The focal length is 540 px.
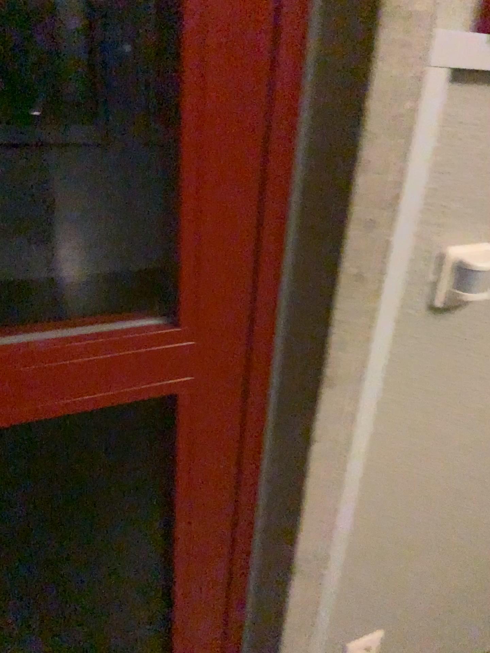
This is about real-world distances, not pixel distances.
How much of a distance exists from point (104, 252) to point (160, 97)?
3.20 ft

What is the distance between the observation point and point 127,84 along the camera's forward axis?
299 centimetres

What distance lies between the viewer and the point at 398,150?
56cm

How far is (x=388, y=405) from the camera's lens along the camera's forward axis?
2.57 feet

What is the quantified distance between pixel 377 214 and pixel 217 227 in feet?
0.57

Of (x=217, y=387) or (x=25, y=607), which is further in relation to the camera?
(x=25, y=607)

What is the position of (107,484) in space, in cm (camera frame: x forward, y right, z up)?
(189, -48, -58)

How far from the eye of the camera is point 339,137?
560mm

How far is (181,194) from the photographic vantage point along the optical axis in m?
0.59

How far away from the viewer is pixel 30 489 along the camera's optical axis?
72.8 inches

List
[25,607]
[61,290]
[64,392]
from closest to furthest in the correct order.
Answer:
1. [64,392]
2. [25,607]
3. [61,290]

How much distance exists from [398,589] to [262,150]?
89 cm

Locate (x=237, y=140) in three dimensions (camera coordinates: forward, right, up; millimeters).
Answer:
(561, -7, 185)

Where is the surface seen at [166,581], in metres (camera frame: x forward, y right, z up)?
(1.58, -0.23, -0.76)

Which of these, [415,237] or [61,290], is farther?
[61,290]

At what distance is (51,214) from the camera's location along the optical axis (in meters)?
3.13

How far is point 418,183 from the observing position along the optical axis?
0.61 meters

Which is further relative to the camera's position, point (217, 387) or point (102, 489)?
point (102, 489)

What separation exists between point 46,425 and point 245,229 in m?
1.81

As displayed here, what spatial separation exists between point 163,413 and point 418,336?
5.14ft

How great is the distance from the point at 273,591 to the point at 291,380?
1.32 ft

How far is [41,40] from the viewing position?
2.72m

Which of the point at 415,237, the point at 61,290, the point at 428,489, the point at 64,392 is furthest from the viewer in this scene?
the point at 61,290
